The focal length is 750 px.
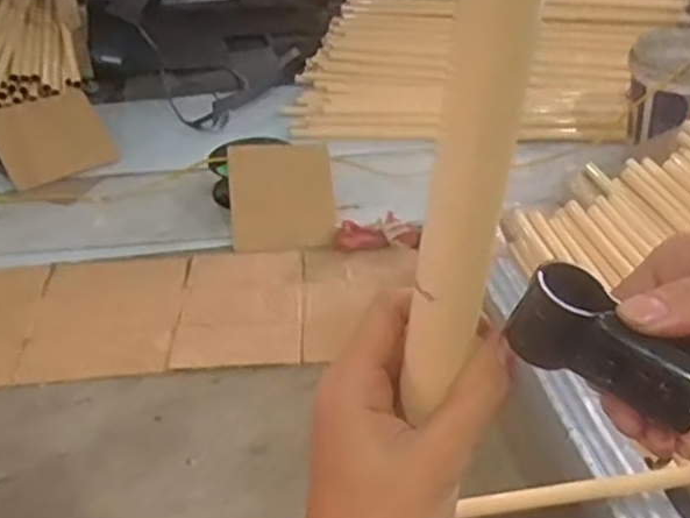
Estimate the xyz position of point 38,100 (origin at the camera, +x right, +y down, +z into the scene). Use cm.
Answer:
(-85.3, -44.2, 219.5)

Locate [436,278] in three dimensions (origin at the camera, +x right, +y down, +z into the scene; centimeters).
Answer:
(3.5, 0.8, 28.3)

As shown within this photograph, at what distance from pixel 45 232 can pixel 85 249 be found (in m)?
0.131

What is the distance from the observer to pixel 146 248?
6.119 ft

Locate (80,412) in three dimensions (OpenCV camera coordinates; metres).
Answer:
(-0.483, 0.283, 1.418)

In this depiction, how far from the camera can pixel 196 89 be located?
2.472 metres

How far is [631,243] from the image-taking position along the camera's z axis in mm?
1412

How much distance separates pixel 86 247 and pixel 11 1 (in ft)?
3.664

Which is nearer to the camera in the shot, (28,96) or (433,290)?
(433,290)

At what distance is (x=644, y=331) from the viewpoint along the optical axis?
11.12 inches

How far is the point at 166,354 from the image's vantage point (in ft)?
5.000

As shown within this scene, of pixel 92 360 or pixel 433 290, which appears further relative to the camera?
pixel 92 360

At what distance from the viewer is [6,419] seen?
1.405m

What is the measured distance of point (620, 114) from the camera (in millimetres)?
2191

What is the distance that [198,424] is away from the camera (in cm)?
138.0

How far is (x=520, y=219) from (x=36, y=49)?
1.637 m

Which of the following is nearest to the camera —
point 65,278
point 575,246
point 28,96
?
point 575,246

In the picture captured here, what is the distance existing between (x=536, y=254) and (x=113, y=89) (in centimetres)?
176.9

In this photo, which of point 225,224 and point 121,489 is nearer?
point 121,489

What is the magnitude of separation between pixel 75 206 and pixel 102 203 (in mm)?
67

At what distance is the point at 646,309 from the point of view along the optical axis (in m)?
0.287

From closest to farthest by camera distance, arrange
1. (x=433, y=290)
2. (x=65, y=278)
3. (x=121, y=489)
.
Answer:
(x=433, y=290) < (x=121, y=489) < (x=65, y=278)

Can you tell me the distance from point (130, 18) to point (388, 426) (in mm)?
2627
